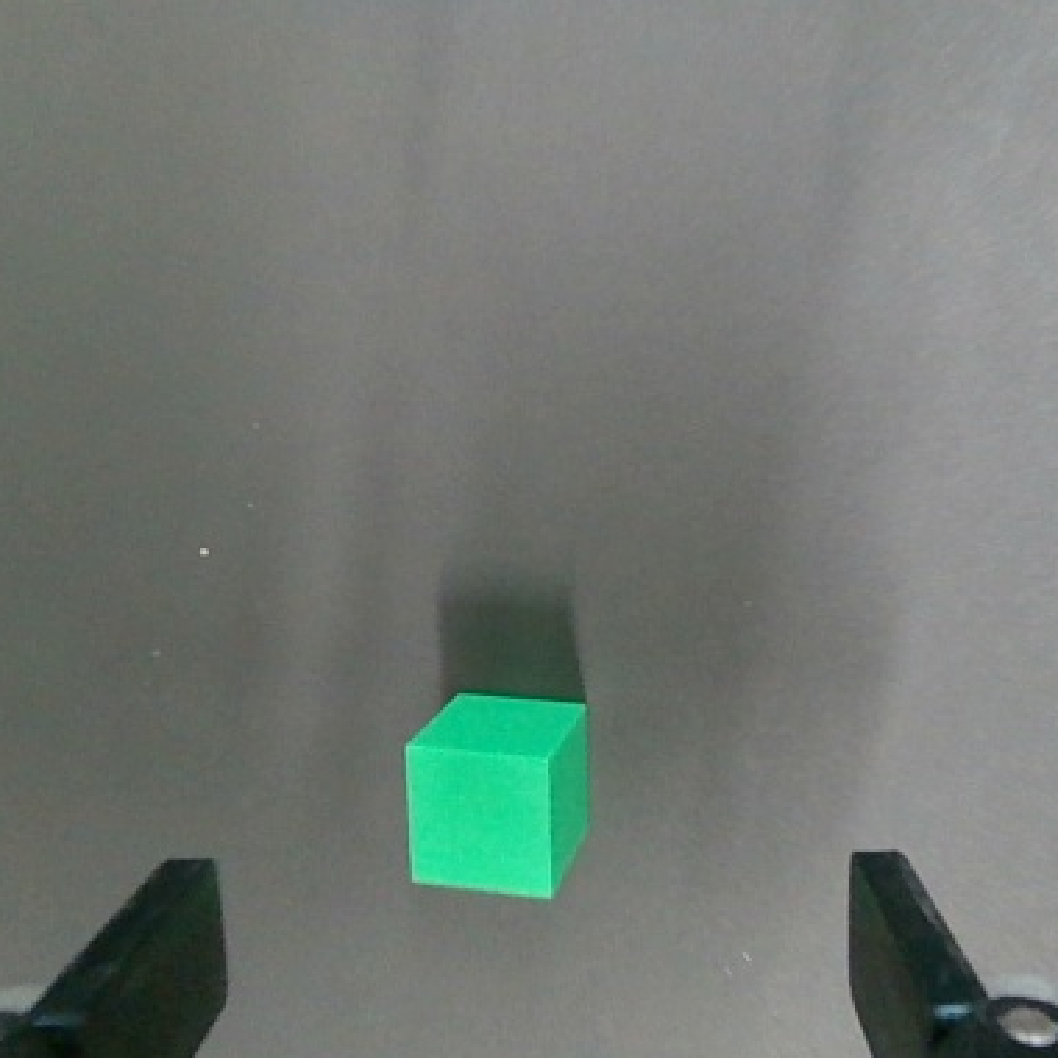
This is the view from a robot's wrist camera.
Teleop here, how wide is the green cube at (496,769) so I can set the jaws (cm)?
Maybe 4.4 cm.
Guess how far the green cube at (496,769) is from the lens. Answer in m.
I'd estimate 0.245 m.
